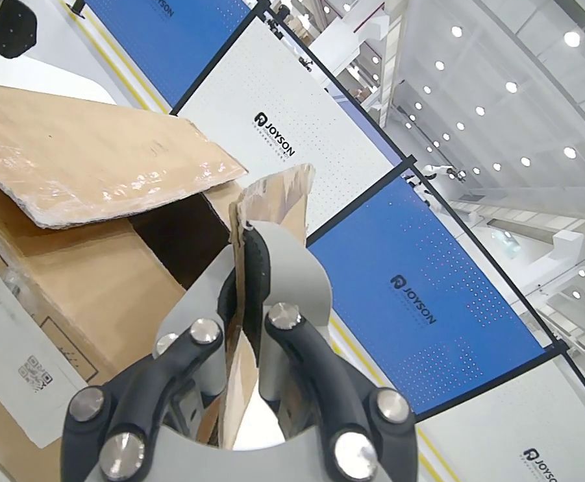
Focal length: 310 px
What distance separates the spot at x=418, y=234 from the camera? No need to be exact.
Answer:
2.1 meters
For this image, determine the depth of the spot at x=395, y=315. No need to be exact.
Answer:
2.2 meters
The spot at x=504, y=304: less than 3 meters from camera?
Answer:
Yep
